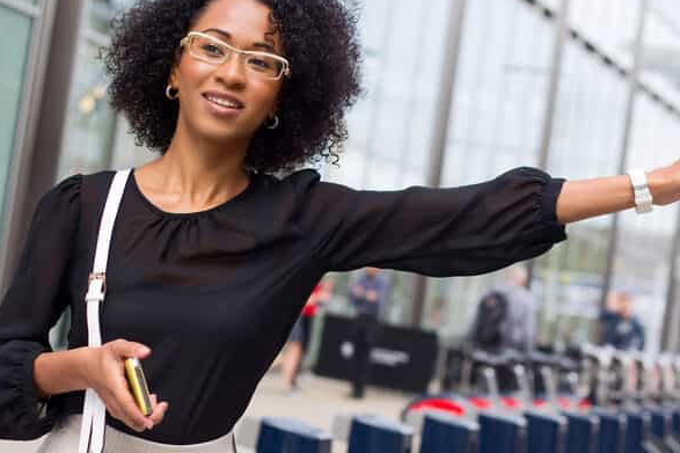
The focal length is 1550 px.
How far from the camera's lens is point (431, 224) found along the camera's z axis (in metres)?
2.71

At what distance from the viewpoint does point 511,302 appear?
1460 centimetres

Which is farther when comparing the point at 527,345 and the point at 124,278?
the point at 527,345

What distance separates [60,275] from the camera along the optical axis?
8.47ft

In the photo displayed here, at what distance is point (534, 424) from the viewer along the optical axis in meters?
7.99

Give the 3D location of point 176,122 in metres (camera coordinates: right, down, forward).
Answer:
(-0.32, -0.20, 3.05)

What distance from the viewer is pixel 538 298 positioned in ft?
104

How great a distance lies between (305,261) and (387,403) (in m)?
16.5

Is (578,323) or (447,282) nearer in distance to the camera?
(447,282)

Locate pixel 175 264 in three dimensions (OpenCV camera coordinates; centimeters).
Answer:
(-27, 6, 256)

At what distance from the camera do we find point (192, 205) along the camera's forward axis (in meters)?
2.68

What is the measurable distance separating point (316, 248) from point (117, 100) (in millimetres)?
644

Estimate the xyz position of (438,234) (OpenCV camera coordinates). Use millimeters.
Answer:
(172, 14, 2706)

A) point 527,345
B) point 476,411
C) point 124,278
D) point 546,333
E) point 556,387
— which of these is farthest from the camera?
point 546,333

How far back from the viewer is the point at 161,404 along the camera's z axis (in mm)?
2294

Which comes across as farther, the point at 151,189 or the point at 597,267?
the point at 597,267

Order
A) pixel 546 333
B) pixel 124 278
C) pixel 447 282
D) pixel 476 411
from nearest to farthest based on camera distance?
pixel 124 278 < pixel 476 411 < pixel 447 282 < pixel 546 333

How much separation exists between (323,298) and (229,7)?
16268 millimetres

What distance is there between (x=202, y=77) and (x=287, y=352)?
606 inches

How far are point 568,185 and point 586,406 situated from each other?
8011 millimetres

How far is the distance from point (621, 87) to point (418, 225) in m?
33.7

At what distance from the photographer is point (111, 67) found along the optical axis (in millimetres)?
3129

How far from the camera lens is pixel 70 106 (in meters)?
15.0
